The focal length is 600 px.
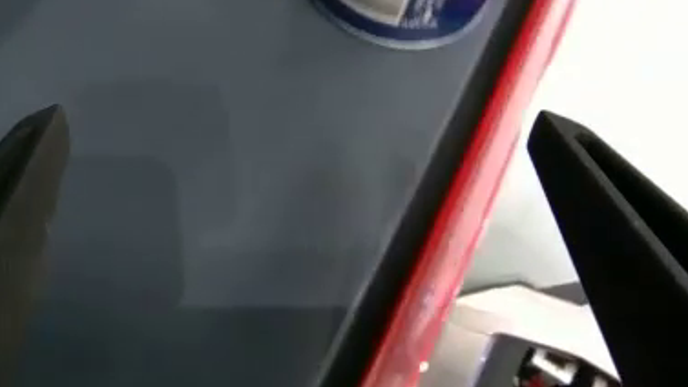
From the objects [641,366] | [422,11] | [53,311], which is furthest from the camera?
[422,11]

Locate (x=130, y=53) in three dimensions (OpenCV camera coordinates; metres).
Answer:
(-0.064, -0.042, 0.171)

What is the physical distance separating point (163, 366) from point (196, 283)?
0.070ft

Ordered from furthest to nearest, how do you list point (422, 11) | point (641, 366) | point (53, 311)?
point (422, 11), point (53, 311), point (641, 366)

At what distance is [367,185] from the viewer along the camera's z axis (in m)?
0.17

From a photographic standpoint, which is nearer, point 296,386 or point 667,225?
point 667,225

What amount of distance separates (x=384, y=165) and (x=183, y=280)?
65 millimetres

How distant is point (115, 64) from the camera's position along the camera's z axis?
0.555 ft

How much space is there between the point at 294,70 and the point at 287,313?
7.2 cm

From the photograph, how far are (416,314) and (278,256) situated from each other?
3.9 centimetres

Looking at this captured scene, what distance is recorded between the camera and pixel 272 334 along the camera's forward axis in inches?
5.98

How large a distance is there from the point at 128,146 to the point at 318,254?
6.0 cm

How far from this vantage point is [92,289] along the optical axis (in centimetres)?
14.5

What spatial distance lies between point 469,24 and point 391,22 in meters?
0.03

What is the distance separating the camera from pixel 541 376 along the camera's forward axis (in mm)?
935

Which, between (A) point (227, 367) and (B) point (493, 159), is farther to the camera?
(B) point (493, 159)

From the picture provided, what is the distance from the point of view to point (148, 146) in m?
0.16

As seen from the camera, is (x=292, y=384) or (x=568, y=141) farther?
(x=292, y=384)

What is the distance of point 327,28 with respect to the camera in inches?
7.39

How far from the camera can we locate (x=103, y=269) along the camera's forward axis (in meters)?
0.15

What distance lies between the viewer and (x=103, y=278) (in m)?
0.15

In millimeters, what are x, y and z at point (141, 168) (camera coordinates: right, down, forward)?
(-56, -7, 159)

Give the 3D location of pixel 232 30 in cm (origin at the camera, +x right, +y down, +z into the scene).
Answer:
(-3.5, -5.1, 18.1)
